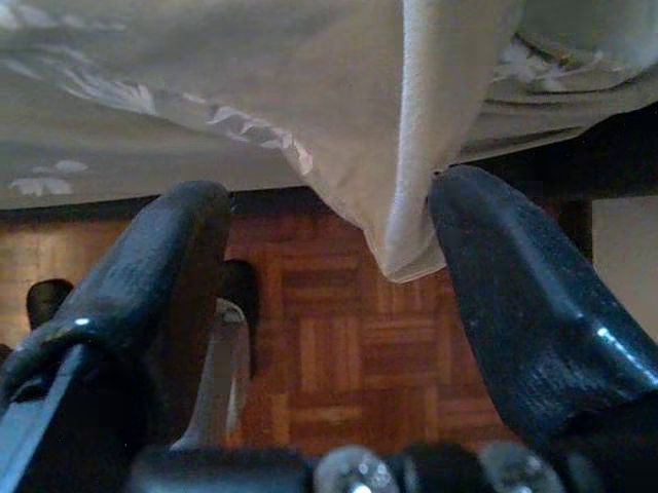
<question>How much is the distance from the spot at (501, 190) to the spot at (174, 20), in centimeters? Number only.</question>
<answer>12.2</answer>
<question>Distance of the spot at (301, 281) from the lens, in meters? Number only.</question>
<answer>0.684</answer>
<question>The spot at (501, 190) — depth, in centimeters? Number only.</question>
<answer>7.6</answer>
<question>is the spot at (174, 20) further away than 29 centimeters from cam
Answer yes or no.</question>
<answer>No</answer>
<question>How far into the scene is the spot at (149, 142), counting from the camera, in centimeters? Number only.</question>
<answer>27.2</answer>
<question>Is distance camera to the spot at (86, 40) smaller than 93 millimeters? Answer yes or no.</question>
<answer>No</answer>
